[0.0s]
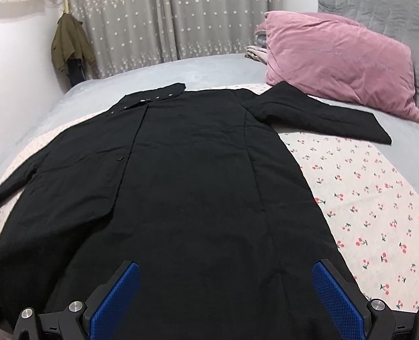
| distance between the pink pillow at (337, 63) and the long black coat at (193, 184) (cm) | 71.2 |
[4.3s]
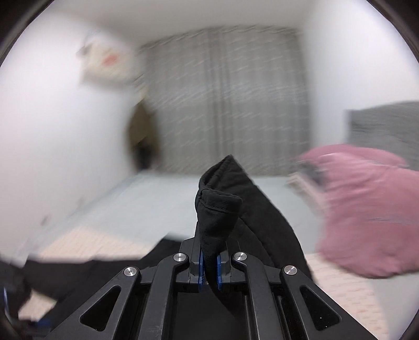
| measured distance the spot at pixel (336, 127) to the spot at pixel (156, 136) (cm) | 274.3 |
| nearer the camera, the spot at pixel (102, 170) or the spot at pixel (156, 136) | spot at pixel (102, 170) |
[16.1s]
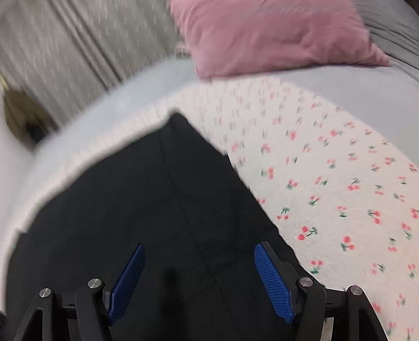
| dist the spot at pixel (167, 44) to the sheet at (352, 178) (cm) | 259.1 |
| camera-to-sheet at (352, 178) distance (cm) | 18.5 |
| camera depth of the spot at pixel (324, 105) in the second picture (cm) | 165.2 |
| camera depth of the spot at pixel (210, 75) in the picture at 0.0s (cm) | 91.2 |
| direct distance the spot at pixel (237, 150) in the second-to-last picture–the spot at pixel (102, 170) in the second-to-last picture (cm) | 207.0 |
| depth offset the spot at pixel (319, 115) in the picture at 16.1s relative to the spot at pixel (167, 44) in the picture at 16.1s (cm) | -174.3 |
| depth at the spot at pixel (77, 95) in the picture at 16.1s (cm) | 199.7 |
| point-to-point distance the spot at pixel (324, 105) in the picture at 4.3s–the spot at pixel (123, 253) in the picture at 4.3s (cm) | 261.8 |
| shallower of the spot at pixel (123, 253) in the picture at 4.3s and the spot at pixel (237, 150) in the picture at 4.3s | spot at pixel (123, 253) in the picture at 4.3s |
